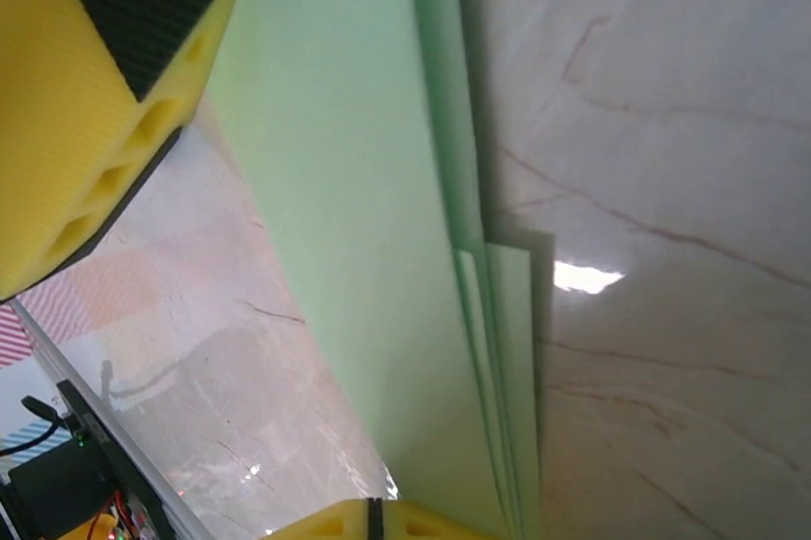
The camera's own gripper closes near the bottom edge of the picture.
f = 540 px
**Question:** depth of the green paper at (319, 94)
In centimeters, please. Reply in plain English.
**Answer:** I'd estimate 6.2 centimeters.

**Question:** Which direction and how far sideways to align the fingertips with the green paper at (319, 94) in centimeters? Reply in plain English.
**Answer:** Close to 0.7 centimeters left.

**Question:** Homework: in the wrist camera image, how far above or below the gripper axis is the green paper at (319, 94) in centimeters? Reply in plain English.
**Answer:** Move 6.9 centimeters up.

